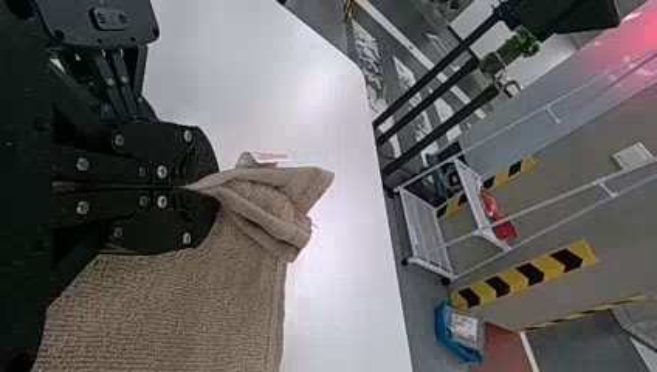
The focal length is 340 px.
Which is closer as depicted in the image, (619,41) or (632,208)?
(632,208)

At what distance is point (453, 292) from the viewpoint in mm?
2061

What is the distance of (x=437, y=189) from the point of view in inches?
99.34

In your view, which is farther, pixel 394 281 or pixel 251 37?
pixel 251 37

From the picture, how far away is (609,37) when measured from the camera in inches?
79.30

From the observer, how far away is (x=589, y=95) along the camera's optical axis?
189.2cm

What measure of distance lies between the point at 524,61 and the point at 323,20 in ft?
27.11

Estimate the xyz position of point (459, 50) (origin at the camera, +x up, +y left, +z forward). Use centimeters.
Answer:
(74.5, -69.8, 185.6)

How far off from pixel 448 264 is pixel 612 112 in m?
1.23

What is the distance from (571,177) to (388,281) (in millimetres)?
1865

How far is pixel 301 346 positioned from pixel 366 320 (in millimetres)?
92

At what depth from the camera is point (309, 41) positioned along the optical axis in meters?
0.65

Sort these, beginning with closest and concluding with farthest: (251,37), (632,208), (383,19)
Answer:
(251,37) < (632,208) < (383,19)

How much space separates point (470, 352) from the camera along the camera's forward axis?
180.7 cm

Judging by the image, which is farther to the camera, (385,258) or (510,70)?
(510,70)

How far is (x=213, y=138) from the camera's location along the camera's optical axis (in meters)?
0.36

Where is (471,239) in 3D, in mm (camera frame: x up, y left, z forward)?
(-346, -871, 2115)

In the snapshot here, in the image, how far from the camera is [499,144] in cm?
225.6

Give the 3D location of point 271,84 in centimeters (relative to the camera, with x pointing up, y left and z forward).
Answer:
(14.5, 8.9, 48.5)

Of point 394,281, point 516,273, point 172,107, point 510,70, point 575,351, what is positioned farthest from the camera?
point 510,70

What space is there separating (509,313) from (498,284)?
365 mm

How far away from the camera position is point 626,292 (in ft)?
6.23

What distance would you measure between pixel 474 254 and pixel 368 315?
1897mm
